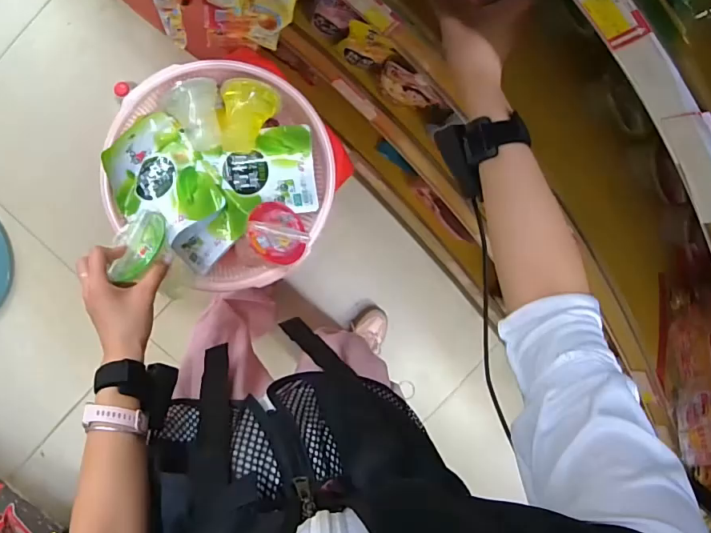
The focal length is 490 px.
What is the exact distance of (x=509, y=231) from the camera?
15.29 inches

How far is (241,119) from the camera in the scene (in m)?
0.639

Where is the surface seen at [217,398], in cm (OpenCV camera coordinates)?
(-14.6, 14.4, 50.6)

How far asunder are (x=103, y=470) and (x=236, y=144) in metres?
0.455

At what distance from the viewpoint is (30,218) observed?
40.55 inches

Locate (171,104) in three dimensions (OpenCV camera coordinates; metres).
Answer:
(-0.250, -0.235, 0.638)

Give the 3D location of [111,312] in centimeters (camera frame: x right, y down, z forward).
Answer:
(-23.5, 4.5, 43.5)

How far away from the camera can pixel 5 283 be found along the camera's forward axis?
1047mm

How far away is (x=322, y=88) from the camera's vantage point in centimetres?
105.3

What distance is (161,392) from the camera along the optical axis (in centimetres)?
45.8

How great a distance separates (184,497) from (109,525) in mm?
70

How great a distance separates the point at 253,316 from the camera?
3.605 ft

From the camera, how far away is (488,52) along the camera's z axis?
0.406 metres

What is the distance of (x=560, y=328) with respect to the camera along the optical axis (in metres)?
0.324
